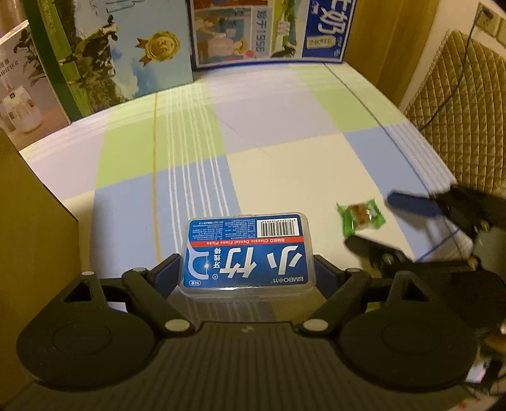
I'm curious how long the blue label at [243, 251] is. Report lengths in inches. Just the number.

2.8

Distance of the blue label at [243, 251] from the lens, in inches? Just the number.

5.3

